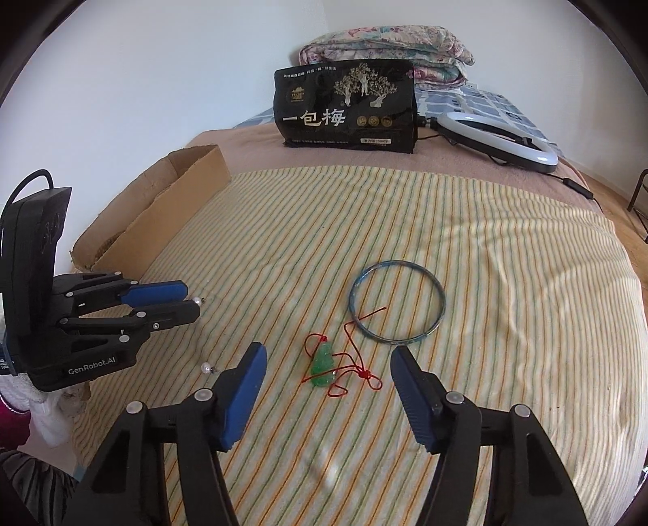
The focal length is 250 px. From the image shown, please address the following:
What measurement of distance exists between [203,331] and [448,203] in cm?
26.5

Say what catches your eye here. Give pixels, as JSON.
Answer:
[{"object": "ring light", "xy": [501, 141]}, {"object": "thin dark bangle", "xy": [396, 303]}, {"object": "red cord", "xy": [364, 374]}, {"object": "folded quilt", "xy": [388, 45]}]

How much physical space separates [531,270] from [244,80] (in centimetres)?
98.5

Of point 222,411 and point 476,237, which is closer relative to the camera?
point 222,411

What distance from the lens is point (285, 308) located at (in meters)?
0.19

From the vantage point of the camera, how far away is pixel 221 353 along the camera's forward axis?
0.561 ft

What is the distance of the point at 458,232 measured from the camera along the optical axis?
203 millimetres

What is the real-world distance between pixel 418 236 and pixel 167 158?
0.45 m

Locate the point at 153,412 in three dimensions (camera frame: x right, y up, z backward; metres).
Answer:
(-0.059, -0.045, -0.061)

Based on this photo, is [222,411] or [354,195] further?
[354,195]

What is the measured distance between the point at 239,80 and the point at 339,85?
2.051 ft

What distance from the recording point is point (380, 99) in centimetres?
28.4

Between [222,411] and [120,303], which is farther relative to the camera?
[120,303]

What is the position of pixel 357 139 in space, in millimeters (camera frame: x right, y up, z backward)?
(49, 218, -336)

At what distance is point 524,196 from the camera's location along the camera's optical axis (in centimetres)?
22.5

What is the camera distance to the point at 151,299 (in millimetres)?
168

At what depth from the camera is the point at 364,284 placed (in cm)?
18.7

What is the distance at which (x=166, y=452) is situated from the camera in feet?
0.41
